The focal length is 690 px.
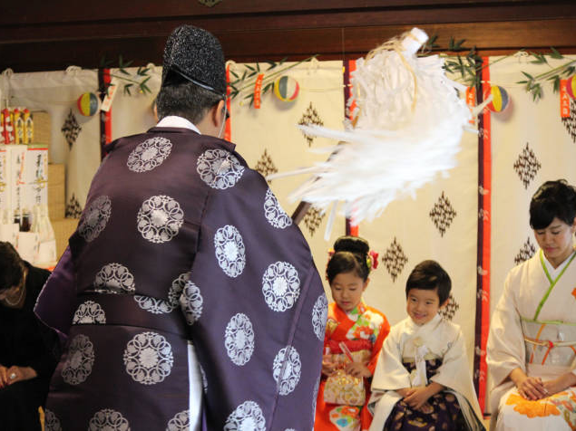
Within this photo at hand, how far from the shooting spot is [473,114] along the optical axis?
7.19ft

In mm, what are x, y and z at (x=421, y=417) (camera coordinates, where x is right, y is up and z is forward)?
(727, -1106, 3792)

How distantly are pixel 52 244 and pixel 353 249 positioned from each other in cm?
228

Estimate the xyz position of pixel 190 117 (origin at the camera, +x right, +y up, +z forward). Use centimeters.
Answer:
(-27, 27, 191)

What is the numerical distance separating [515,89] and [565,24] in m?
0.61

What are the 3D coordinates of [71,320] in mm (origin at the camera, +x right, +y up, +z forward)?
(-631, -308, 2021)

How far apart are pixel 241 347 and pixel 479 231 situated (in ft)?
12.1

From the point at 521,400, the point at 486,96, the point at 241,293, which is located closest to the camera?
the point at 241,293

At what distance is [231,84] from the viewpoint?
17.2 feet

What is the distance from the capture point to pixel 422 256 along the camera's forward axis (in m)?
5.20

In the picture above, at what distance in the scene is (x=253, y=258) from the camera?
180 cm

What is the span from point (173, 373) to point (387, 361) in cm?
246

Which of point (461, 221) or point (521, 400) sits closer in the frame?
point (521, 400)

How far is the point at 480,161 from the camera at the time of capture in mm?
5065

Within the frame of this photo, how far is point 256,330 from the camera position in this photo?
5.88 ft

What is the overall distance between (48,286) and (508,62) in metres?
3.87

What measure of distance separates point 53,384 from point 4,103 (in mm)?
4395

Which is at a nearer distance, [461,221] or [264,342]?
[264,342]

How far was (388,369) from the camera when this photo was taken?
3958 millimetres

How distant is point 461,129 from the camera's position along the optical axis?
2.05 metres

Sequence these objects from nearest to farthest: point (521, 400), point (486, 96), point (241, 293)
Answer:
point (241, 293)
point (521, 400)
point (486, 96)

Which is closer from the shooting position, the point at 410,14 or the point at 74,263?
the point at 74,263

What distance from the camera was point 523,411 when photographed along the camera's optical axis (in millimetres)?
3639
